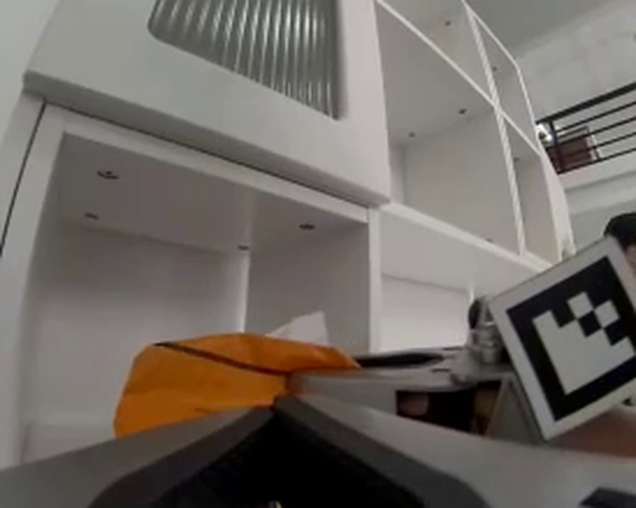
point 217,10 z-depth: 20.7 centimetres.
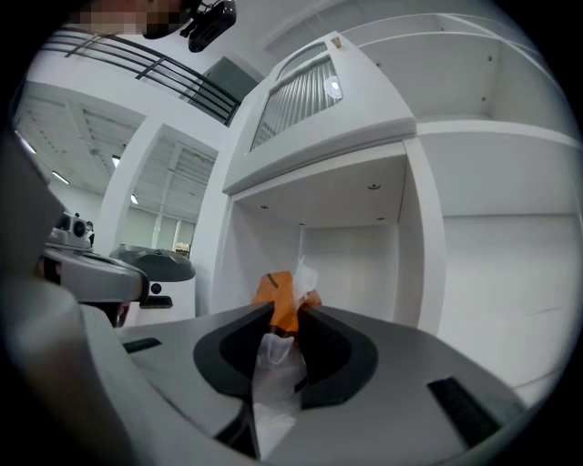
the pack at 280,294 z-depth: 10.4 centimetres.
